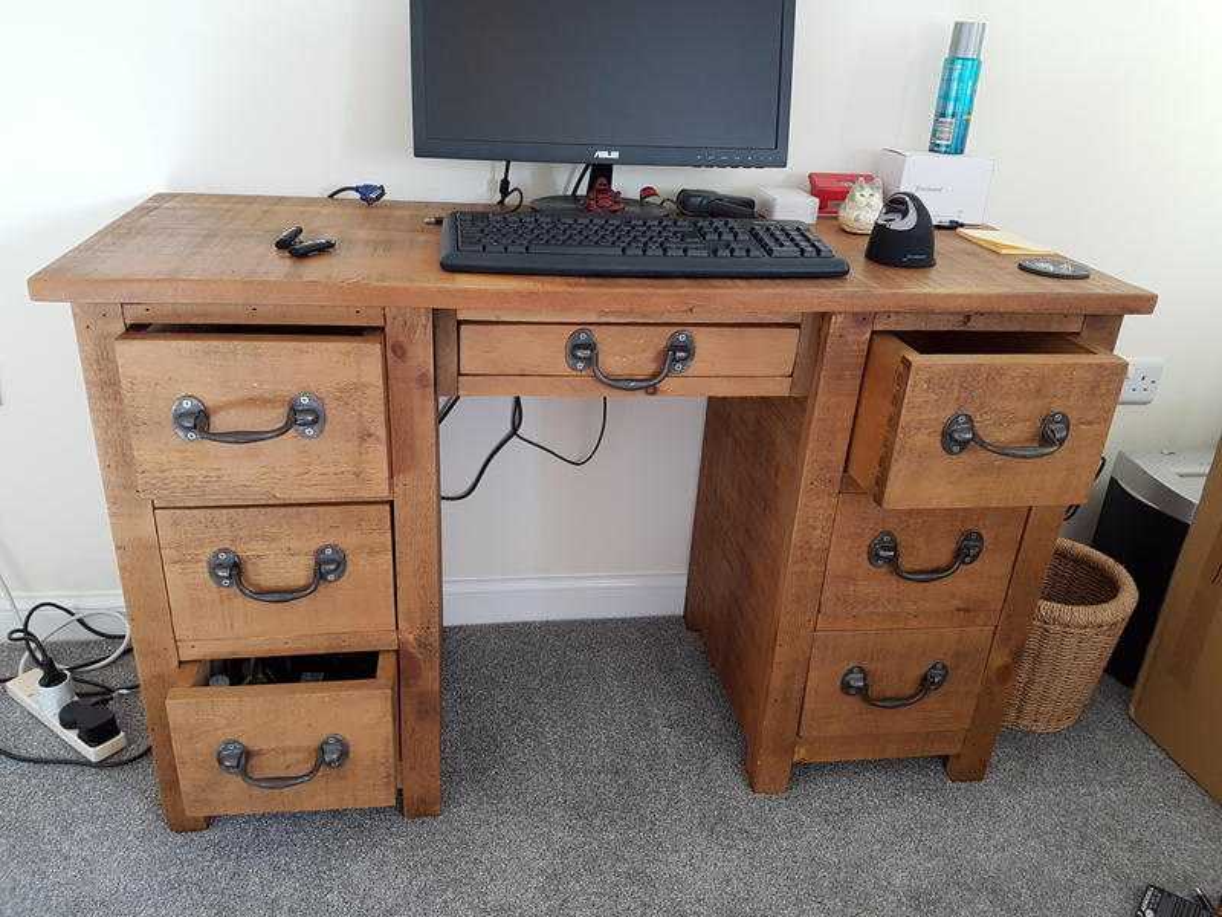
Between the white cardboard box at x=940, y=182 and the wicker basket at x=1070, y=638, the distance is 0.63 m.
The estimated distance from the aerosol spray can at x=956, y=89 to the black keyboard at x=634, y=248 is 0.56 m.
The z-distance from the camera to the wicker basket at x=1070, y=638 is 1.81 m.
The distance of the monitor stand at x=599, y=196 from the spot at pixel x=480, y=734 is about 0.73 m.
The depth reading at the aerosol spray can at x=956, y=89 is 1.77 m.
